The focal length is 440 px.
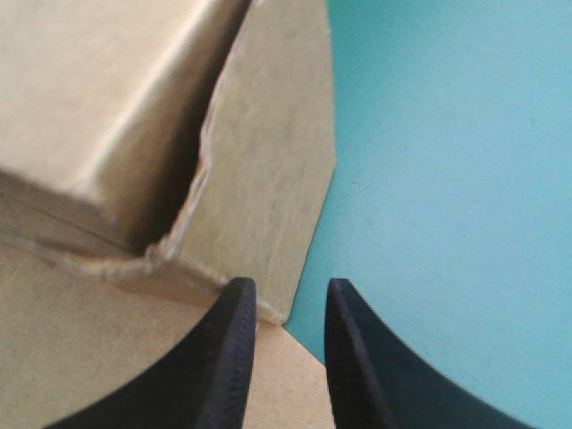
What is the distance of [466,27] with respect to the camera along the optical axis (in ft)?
1.001

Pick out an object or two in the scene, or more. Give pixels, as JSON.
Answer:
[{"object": "board", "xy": [268, 178]}]

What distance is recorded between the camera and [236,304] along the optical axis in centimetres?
10.0

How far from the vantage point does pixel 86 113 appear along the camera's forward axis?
3.31 inches

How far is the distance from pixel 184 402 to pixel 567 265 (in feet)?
0.834

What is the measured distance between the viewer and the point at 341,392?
96mm

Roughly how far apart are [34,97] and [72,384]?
215mm

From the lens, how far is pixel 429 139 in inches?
11.14

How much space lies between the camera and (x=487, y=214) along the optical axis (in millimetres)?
264

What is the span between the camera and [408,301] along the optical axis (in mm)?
253

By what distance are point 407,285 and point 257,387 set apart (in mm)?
101

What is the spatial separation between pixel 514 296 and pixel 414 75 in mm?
151

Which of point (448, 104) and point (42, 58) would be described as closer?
point (42, 58)

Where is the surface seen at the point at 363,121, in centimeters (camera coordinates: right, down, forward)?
(5.2, -4.8, 29.2)

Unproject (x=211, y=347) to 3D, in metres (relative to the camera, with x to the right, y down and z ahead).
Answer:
(-0.014, 0.029, 0.083)

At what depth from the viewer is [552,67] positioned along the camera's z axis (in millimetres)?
289

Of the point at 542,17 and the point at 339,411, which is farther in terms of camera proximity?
the point at 542,17

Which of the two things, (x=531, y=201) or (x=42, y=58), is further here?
(x=531, y=201)
